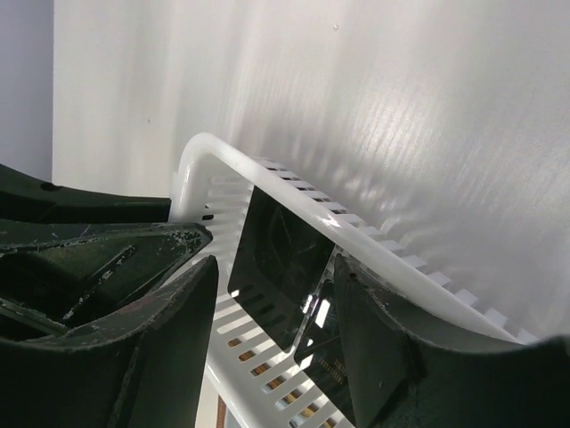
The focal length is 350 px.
Checking: how far is the black card @ <276, 245> from my camera right now? A rough figure will do.
Answer: The depth is 0.18m.
Checking: how far is the spot at pixel <69, 259> from my camera right now? A rough figure will do.
Answer: The depth is 0.16m.
Checking: how far is the spot at pixel <154, 18> from my camera right now? A rough figure will do.
Answer: The depth is 0.26m.
Checking: how far is the spot at pixel <104, 336> from my camera right now? A rough figure will do.
Answer: The depth is 0.07m.
Checking: how far is the spot at pixel <551, 324> from my camera right now? A rough figure will do.
Answer: The depth is 0.10m.
Checking: how far is the basket @ <267, 183> from my camera right now? A rough figure will do.
Answer: The depth is 0.13m.
